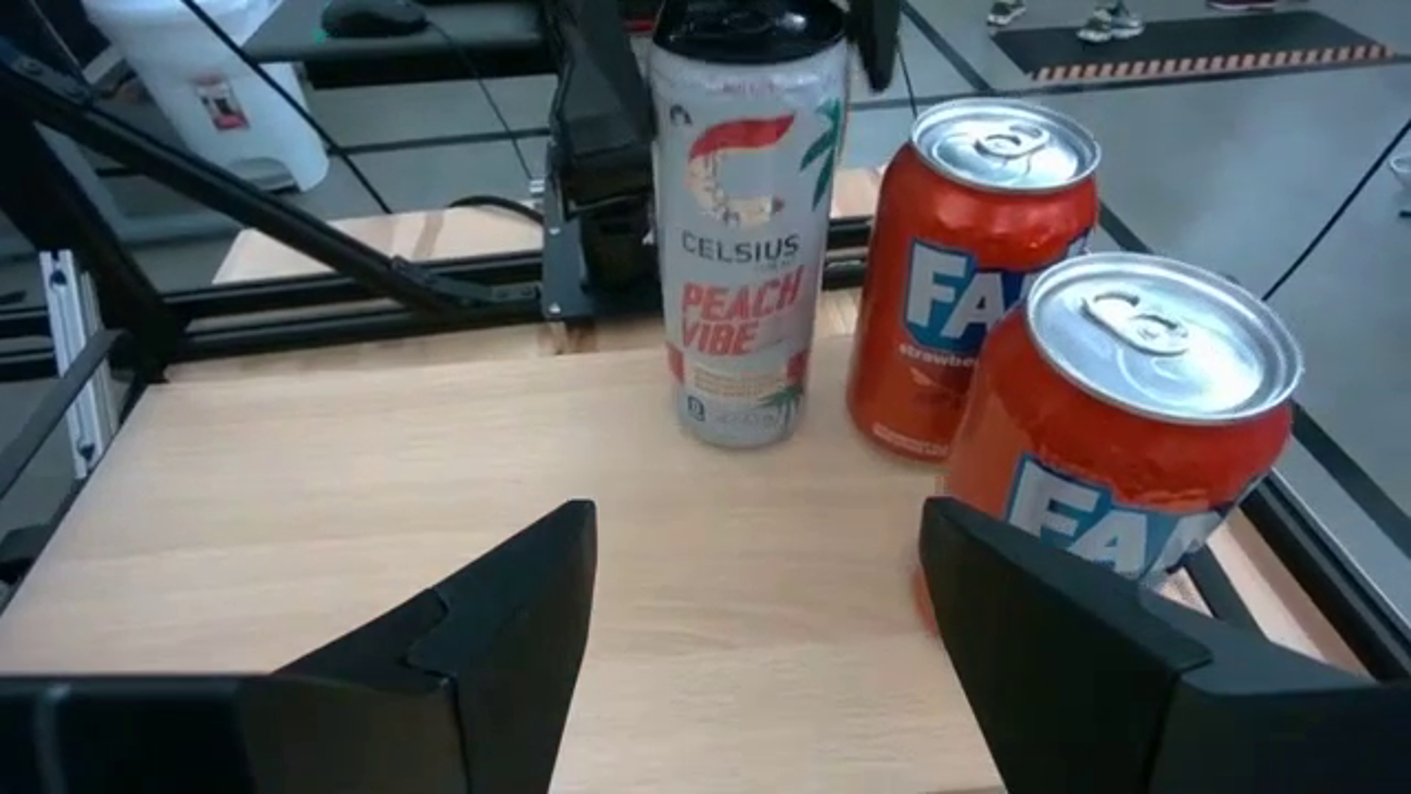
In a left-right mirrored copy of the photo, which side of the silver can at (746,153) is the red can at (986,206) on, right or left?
Left.
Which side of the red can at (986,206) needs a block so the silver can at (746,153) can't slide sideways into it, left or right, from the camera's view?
Left.
